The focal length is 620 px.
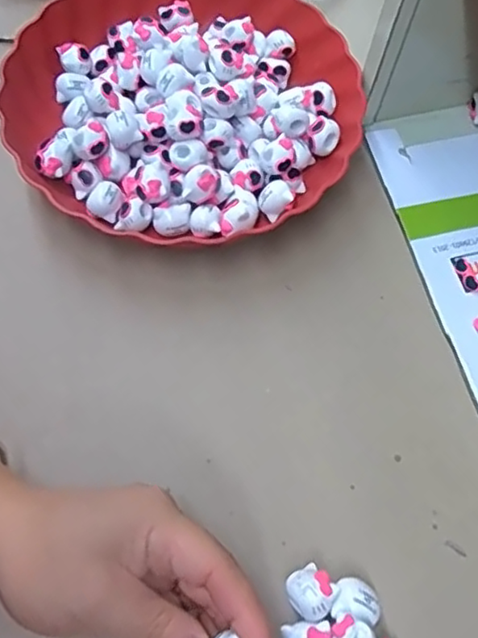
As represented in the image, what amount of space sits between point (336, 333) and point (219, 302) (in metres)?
0.08

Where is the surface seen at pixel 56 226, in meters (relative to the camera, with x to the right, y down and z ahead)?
(-0.123, -0.063, 0.420)

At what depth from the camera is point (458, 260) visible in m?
0.41

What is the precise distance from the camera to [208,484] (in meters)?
0.37

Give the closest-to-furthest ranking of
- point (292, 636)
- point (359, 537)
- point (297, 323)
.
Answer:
point (292, 636), point (359, 537), point (297, 323)

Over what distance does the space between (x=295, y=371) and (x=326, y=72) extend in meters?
0.23

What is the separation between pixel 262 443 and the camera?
14.88 inches

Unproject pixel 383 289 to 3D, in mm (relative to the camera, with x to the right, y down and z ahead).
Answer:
(97, -21, 412)

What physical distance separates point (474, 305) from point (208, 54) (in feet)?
0.83

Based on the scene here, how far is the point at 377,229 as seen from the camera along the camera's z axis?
0.42 metres

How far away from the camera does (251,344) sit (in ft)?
1.31

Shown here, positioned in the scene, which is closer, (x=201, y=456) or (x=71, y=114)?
(x=201, y=456)

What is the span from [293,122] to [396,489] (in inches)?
9.74

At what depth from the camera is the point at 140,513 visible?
0.28m

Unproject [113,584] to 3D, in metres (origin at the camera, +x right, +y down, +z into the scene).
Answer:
(-0.050, 0.105, 0.266)

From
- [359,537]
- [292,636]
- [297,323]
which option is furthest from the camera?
[297,323]

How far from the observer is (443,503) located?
0.37 m

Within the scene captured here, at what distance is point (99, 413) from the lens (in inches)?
14.76

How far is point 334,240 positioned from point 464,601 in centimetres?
22.6

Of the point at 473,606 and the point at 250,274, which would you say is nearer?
the point at 473,606

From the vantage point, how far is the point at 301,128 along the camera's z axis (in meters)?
0.43

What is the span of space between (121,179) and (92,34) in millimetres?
132

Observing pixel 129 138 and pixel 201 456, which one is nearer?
pixel 201 456
